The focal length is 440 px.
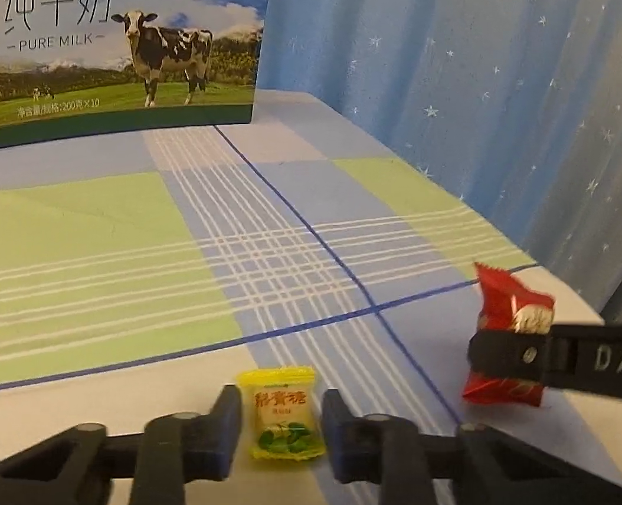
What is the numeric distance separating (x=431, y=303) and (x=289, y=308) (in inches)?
3.27

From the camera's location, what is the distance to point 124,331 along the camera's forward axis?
0.184m

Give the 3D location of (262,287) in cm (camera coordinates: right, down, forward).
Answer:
(-2.5, 1.8, 22.6)

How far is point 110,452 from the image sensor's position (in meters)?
0.083

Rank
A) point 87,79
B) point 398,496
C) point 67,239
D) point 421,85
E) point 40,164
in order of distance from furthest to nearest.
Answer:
point 421,85
point 87,79
point 40,164
point 67,239
point 398,496

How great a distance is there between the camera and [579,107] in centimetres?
73.2

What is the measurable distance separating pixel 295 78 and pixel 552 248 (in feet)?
2.215

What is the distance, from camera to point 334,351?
20.0cm

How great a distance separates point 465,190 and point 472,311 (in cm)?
54.6

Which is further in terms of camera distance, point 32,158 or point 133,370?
point 32,158

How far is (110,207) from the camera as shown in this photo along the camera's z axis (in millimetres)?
260

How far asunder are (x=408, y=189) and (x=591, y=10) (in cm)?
63.9

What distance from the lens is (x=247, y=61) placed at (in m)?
0.386

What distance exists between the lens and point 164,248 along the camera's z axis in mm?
237

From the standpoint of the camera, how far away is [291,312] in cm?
21.5

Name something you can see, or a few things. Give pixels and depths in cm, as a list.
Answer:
- yellow candy (285,420): 14.5 cm

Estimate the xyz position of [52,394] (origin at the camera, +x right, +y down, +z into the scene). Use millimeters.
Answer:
(-103, 55, 148)

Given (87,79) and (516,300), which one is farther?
(87,79)
